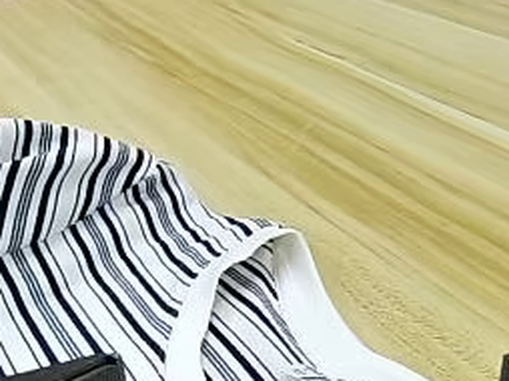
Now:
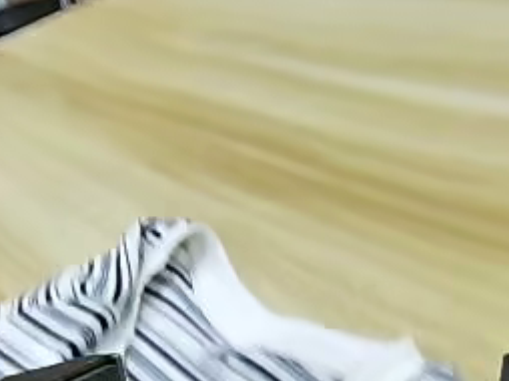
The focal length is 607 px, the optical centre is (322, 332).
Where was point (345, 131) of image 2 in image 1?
[446, 169]
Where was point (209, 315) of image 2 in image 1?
[294, 331]
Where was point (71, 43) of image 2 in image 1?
[165, 6]
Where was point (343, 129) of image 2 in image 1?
[444, 166]
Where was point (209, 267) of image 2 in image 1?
[296, 279]
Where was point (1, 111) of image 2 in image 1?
[83, 57]
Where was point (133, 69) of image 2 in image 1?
[227, 48]
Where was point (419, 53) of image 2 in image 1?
out of view
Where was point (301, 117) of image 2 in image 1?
[400, 143]
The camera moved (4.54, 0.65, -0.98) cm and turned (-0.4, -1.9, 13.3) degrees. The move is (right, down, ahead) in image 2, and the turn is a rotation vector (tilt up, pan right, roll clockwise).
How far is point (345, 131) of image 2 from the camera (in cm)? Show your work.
Match in image 1: (446, 169)
Lens distortion: small
With the camera's turn undone = (446, 169) rotated by (0.4, 1.9, -13.3) degrees = (425, 137)
Shift in x = 425 - 345 = 80 px
Pixels from centre = 425 - 322 = 103 px
Depth = (focal length · move right - pixels from centre · move ahead) / shift = (607 · 4.54 - 103 · (-0.98)) / 80 = (2755.78 - (-100.94)) / 80 = 2856.72 / 80 = 35.7 cm
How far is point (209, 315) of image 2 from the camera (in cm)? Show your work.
Match in image 1: (294, 331)
Lens distortion: small
With the camera's turn undone = (294, 331) rotated by (0.4, 1.9, -13.3) degrees = (314, 331)
Shift in x = 314 - 209 = 105 px
Pixels from centre = 314 - 322 = -8 px
Depth = (focal length · move right - pixels from centre · move ahead) / shift = (607 · 4.54 - (-8) · (-0.98)) / 105 = (2755.78 - 7.84) / 105 = 2747.94 / 105 = 26.2 cm
